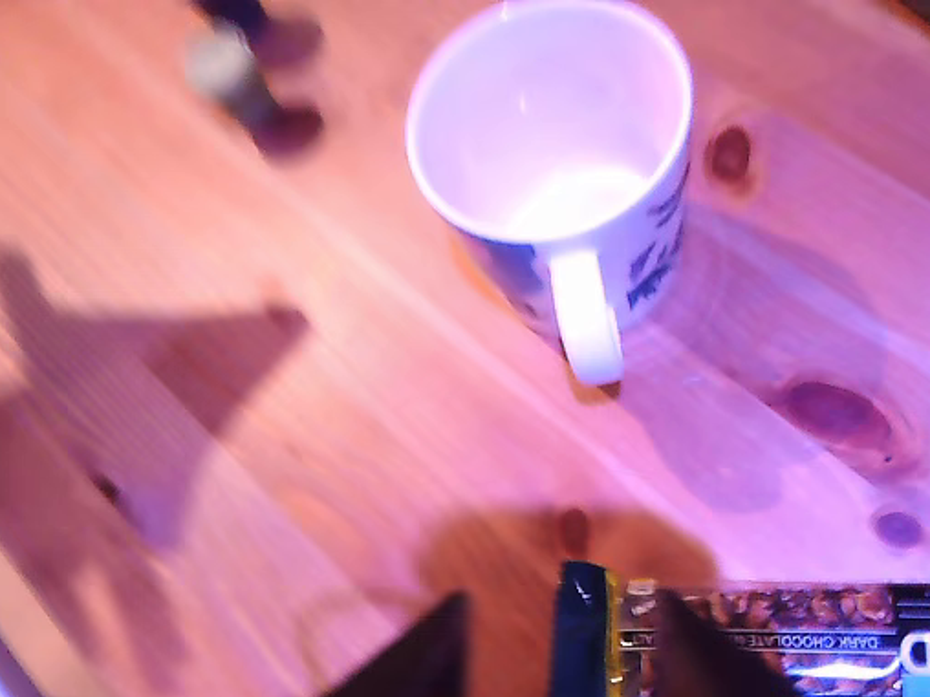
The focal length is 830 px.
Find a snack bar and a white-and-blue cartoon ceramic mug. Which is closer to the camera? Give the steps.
Snack bar: at (830, 644), depth ≈ 24.7 cm
White-and-blue cartoon ceramic mug: at (555, 156), depth ≈ 30.8 cm
Comparison: 24.7 < 30.8
Closer: snack bar
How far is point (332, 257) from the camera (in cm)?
33.9
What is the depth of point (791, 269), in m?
0.302
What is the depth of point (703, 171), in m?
0.323
